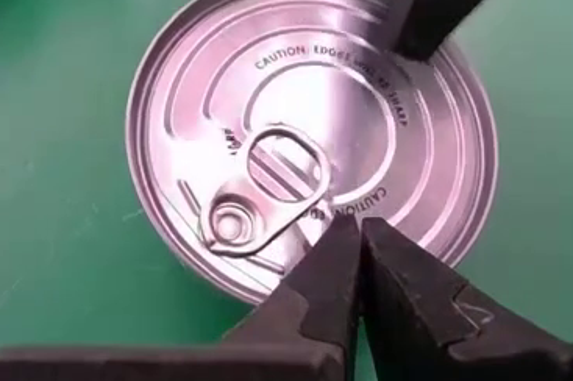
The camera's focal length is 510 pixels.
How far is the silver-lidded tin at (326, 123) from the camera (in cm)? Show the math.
True size: about 8.3 cm
Edge pixels: (130, 161), (485, 94)
Size in pixels = sqrt((485 - 130)^2 + (161 - 94)^2) = 361 px
Depth = focal length * true size / size in pixels = 510 * 8.3 / 361 = 11.7 cm
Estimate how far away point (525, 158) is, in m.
0.162
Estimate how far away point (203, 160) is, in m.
0.106
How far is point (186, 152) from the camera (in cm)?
10.6
